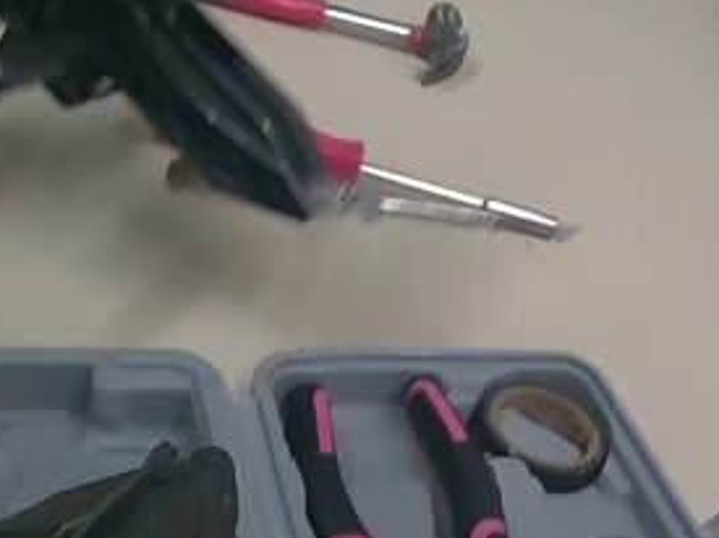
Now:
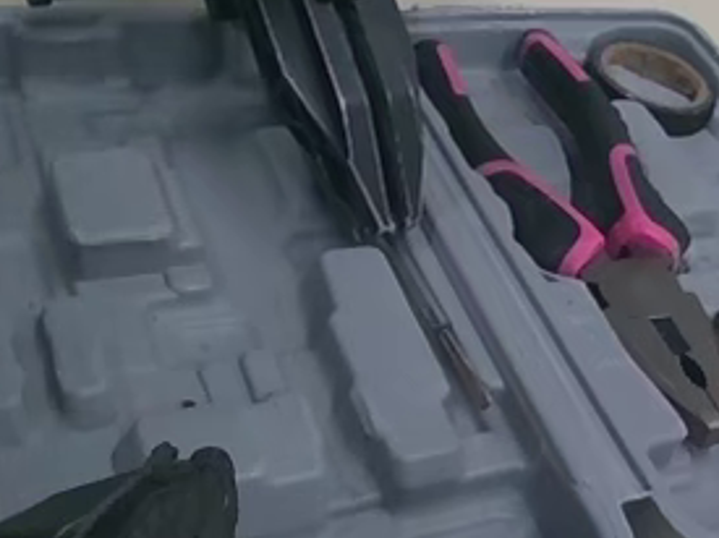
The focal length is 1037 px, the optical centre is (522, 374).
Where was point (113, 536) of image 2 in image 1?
on the gripper
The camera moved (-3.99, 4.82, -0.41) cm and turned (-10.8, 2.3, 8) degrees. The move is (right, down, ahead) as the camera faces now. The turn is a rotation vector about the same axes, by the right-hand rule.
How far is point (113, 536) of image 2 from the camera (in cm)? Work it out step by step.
In image 1: it moves with the camera, so can't triangulate
Depth ≈ 7.2 cm
